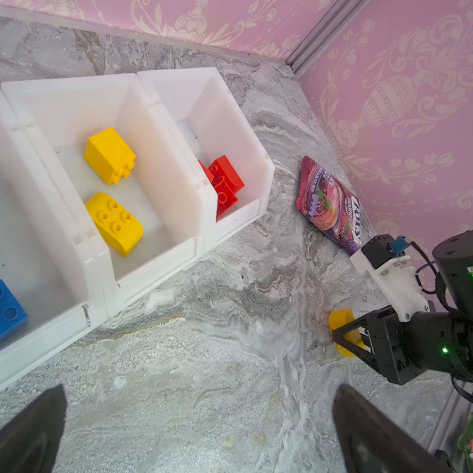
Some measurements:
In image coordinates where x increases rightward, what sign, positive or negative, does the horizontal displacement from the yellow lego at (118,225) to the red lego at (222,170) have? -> Positive
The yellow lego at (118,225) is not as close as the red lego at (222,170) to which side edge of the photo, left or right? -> Right
